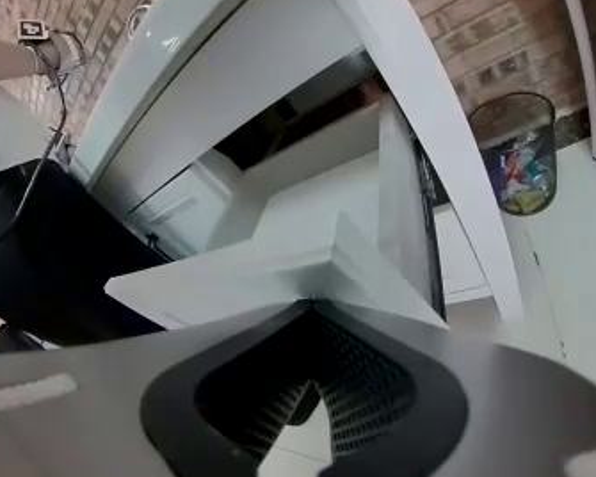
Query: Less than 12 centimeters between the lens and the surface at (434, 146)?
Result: No
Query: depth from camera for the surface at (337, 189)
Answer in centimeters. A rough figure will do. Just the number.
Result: 32
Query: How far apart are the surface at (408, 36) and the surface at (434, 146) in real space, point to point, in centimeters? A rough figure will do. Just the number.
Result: 11
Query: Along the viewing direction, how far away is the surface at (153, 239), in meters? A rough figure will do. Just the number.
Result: 0.55
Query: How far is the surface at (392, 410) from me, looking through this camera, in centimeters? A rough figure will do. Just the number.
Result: 7
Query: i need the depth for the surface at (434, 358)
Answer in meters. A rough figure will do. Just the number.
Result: 0.07
